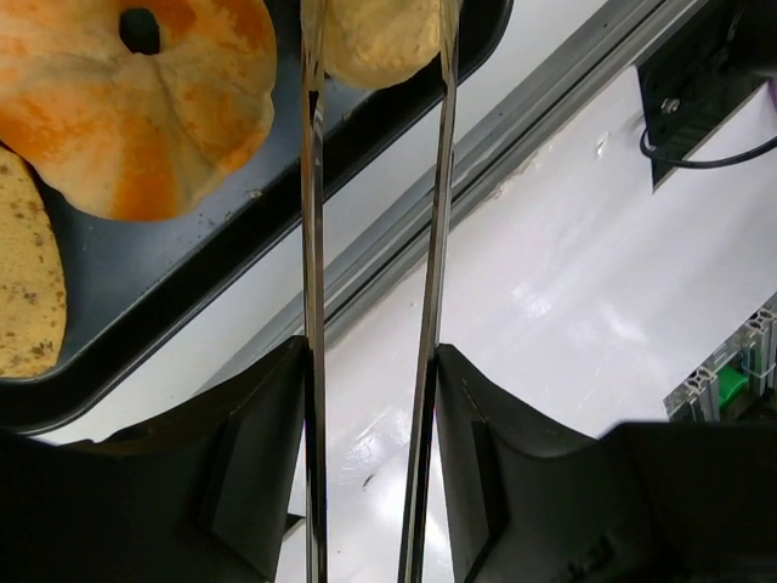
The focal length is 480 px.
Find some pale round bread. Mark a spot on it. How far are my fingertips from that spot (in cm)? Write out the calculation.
Where the fingertips would meet: at (369, 349), depth ≈ 14.9 cm
Pale round bread: at (383, 38), depth ≈ 19.9 cm
Forward = object depth - fingertip depth = 19.9 - 14.9 = 5.0 cm
Right of the fingertips ≈ 0.4 cm
Down from the fingertips ≈ -12.5 cm
Total distance = √(forward² + right² + down²) = √(5.0² + 0.4² + (-12.5)²) = 13.5 cm
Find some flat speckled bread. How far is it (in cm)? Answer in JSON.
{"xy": [23, 279], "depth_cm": 19.3}
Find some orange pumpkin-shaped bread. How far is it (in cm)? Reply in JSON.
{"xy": [146, 109], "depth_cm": 16.5}
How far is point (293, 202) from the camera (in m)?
0.24
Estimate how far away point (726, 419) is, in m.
0.79
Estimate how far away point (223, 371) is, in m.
0.29
